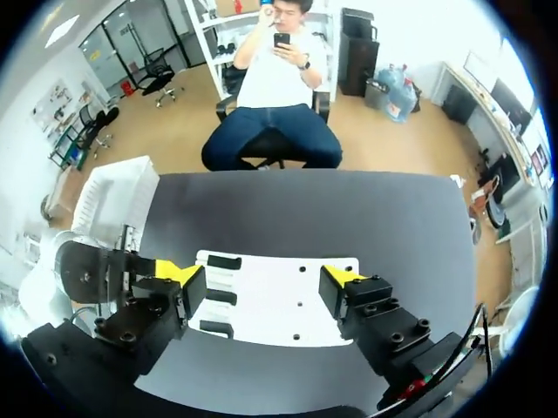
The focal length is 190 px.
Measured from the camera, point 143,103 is 247.2 centimeters away.
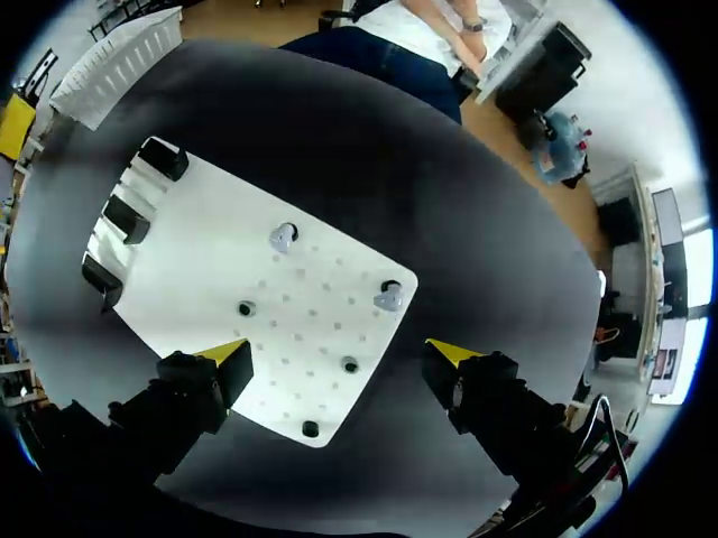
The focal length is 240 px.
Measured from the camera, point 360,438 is 15.5 centimeters away.
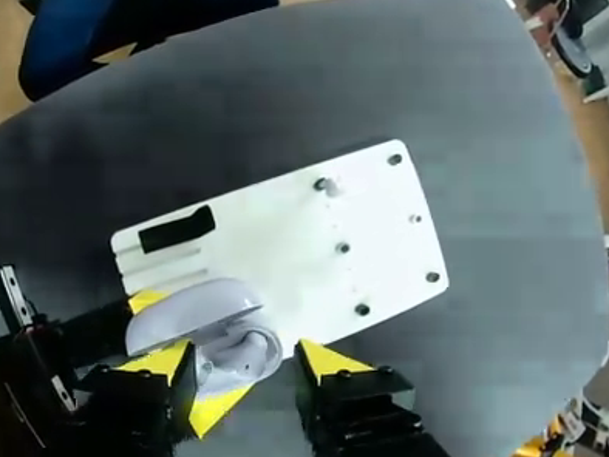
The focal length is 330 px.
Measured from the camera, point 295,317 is 28.7 centimeters away.
